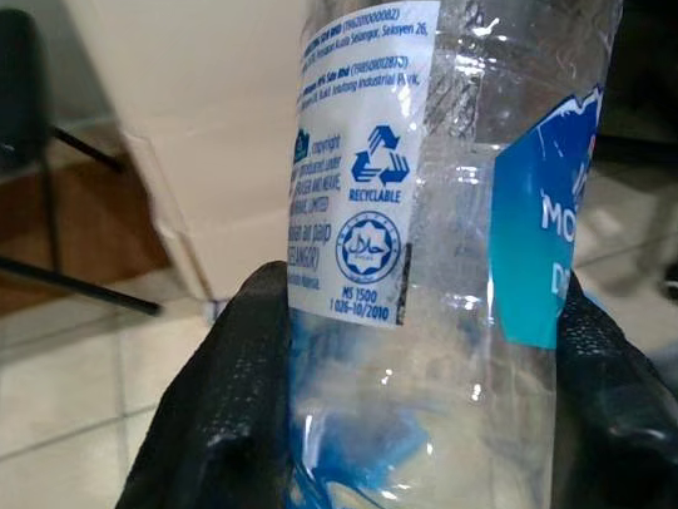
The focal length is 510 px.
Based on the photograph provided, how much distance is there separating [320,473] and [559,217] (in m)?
0.045

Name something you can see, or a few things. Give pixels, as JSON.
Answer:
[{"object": "empty plastic water bottle", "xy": [451, 223]}]

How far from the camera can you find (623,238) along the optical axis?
0.955 m

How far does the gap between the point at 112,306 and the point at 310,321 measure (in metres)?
0.949

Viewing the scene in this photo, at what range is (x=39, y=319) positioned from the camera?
924 millimetres

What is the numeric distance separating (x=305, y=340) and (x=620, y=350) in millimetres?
40

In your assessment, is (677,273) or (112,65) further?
(677,273)

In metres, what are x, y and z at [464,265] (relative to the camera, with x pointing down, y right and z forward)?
(0.001, 0.015, 0.062)

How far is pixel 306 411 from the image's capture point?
0.220 feet

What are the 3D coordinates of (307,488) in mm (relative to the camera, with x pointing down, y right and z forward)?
(30, -4, 67)

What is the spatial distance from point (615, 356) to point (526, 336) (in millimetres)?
11

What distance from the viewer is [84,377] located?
85.6cm

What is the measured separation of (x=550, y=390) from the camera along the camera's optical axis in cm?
6.3

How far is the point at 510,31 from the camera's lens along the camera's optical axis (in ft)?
0.209

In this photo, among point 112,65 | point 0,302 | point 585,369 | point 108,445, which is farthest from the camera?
point 0,302

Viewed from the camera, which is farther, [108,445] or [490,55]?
[108,445]

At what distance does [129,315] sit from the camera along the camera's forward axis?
913mm

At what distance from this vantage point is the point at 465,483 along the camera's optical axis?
2.56 inches
